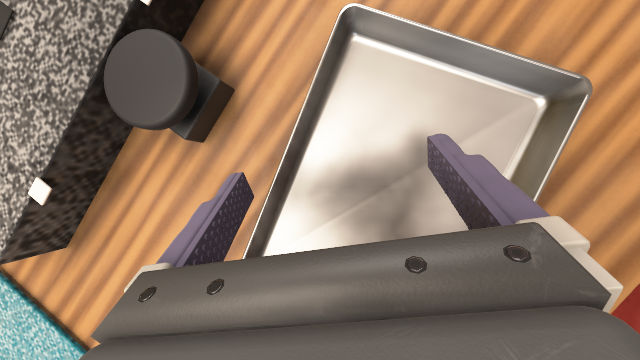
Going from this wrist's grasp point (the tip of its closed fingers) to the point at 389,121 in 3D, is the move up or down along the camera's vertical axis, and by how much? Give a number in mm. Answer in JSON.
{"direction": "up", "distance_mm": 39}

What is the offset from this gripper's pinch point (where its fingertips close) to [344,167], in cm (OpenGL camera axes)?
(1.2, 0.3, -4.8)

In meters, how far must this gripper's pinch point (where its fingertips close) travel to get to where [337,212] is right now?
0.061

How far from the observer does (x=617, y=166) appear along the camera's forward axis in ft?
0.567

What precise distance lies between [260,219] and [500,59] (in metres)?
0.190

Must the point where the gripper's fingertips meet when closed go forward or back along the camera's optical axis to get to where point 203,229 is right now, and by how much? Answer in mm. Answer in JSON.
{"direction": "back", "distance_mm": 40}

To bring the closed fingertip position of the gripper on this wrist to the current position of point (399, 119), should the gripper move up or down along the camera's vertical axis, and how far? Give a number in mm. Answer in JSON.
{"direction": "up", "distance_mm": 40}

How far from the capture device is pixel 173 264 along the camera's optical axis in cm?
9.5

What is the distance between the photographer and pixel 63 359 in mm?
249

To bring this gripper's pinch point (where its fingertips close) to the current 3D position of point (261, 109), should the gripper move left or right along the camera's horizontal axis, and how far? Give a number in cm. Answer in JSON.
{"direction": "left", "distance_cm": 5.8}

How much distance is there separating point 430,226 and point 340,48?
15.4 centimetres

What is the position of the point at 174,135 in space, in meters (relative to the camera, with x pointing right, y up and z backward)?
(-0.133, 0.041, -0.227)

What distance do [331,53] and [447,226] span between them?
0.507ft

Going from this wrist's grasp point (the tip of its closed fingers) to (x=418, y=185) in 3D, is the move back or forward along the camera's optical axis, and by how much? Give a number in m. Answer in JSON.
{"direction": "forward", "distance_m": 0.039}

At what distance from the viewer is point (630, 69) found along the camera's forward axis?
0.170m

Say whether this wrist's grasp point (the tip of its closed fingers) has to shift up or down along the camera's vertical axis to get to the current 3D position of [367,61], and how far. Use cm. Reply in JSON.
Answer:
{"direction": "up", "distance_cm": 8.6}

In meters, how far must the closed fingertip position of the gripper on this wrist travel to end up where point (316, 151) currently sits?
0.055

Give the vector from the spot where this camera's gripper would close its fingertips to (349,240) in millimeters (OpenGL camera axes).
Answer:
(16, -56, -50)

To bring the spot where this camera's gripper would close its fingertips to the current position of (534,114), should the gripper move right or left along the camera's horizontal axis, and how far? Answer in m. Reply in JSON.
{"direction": "right", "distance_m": 0.145}

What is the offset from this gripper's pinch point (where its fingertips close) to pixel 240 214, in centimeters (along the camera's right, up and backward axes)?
(-5.4, -2.7, 0.8)
